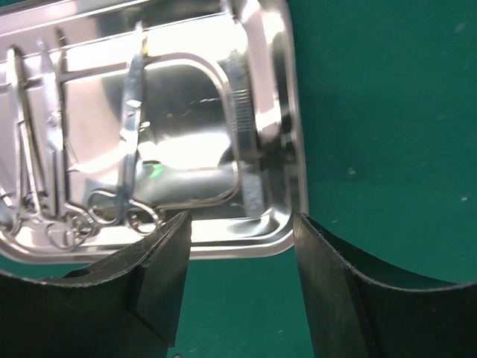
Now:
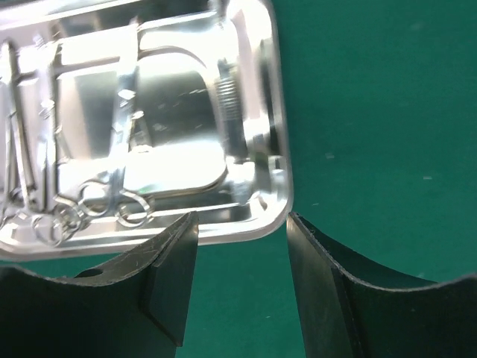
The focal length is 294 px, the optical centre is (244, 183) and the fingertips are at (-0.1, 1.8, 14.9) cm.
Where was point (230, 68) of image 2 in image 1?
[243, 75]
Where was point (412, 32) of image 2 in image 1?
[457, 34]
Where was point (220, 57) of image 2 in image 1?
[232, 63]
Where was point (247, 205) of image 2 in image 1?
[261, 220]
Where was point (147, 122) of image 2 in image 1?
[156, 132]
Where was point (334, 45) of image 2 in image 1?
[360, 48]
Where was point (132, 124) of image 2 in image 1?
[139, 134]
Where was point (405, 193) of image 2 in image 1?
[438, 214]
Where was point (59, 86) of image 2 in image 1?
[67, 93]
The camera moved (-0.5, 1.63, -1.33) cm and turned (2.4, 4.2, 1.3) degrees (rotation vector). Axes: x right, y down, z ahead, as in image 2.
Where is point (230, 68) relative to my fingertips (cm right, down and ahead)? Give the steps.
In image 1: (243, 75)
Lens distortion: small
Corrected for the turn = (243, 75) rotated by (-2.4, -4.2, -1.3) degrees = (219, 89)
Disparity in y = 89 - 68 = 21 px
Pixels from centre = 89 - 183 = -94 px
Depth = (focal length × move down - pixels from centre × move ahead) / disparity = (294 × 1.63 - (-94) × (-1.33)) / 21 = (479.22 - 125.02) / 21 = 354.2 / 21 = 16.9 cm
Right of the camera = (x - centre x) × depth / focal length = (230 - 244) × 16.9 / 294 = -0.8 cm
Down from the camera = (y - centre y) × depth / focal length = (68 - 183) × 16.9 / 294 = -6.6 cm
From the fingertips = (right, down, depth) - fingertips = (-0.8, -6.6, 16.9) - (-0.1, 1.8, 14.9) = (-0.7, -8.4, 2.0) cm
If I closed now, would that point be between the fingertips? no
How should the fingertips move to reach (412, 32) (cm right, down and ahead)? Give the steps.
In image 1: (457, 34)
Lens distortion: small
Corrected for the turn = (457, 34) rotated by (-2.4, -4.2, -1.3) degrees = (419, 51)
Disparity in y = 51 - 32 = 19 px
Pixels from centre = 51 - 183 = -132 px
Depth = (focal length × move down - pixels from centre × move ahead) / disparity = (294 × 1.63 - (-132) × (-1.33)) / 19 = (479.22 - 175.56) / 19 = 303.66 / 19 = 16.0 cm
Right of the camera ≈ 9.3 cm
Down from the camera ≈ -8.4 cm
From the fingertips = (right, down, depth) - fingertips = (9.3, -8.4, 16.0) - (-0.1, 1.8, 14.9) = (9.4, -10.2, 1.1) cm
If I closed now, would that point be between the fingertips? no
